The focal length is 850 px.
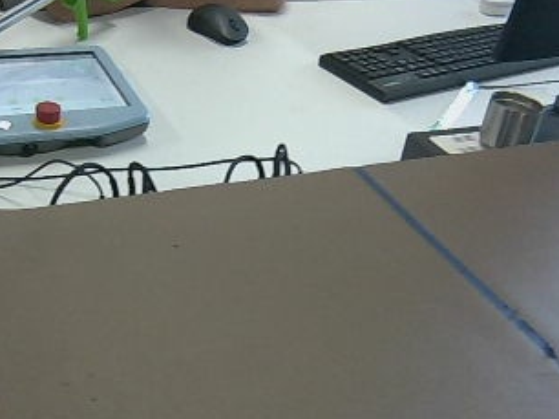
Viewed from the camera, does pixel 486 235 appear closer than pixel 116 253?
No

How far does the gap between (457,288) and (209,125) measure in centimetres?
48.8

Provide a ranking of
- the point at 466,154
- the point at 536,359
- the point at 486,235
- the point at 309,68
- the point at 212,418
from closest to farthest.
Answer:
the point at 212,418, the point at 536,359, the point at 486,235, the point at 466,154, the point at 309,68

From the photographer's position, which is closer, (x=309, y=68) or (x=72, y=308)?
(x=72, y=308)

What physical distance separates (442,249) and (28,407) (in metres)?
0.373

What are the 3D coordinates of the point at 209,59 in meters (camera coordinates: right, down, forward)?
(-0.103, -0.218, 1.248)

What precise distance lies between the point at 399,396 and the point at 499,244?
0.759 feet

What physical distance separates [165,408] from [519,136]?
598 mm

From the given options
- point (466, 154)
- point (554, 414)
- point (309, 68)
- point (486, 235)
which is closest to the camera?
point (554, 414)

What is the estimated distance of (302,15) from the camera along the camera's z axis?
4.835 feet

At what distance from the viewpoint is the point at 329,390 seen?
549 millimetres

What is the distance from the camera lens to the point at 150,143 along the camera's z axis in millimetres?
1005

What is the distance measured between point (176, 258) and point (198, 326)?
0.078 metres

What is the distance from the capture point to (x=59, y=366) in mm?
524

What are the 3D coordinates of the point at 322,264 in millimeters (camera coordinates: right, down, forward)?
(33, 43, 668)

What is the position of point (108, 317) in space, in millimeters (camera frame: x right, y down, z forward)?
(-117, 74, 571)

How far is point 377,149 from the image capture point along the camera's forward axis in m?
1.087

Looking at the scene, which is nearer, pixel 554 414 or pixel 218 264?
pixel 554 414

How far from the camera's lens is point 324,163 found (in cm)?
103.2

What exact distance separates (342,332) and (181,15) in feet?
2.957

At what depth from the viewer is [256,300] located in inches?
24.24

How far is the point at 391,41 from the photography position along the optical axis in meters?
1.432

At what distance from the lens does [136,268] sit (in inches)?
24.56
